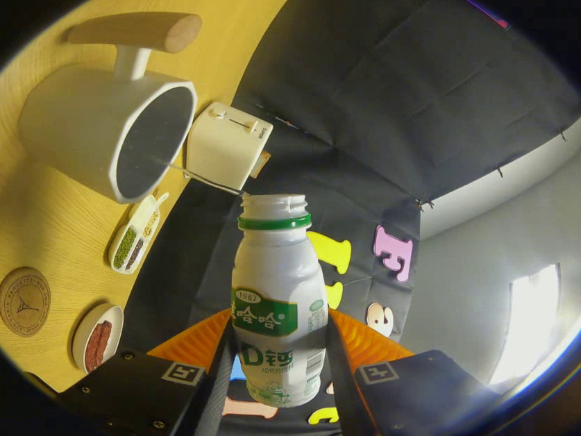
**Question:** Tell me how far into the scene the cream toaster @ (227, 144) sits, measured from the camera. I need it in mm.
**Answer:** The camera is 394 millimeters from the cream toaster @ (227, 144).

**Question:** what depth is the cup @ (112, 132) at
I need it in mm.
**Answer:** I'd say 57 millimeters.

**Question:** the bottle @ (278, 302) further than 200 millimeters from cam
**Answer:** no

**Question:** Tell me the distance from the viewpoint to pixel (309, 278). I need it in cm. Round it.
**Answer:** About 10 centimeters from the camera.

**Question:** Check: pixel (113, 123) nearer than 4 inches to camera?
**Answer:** yes

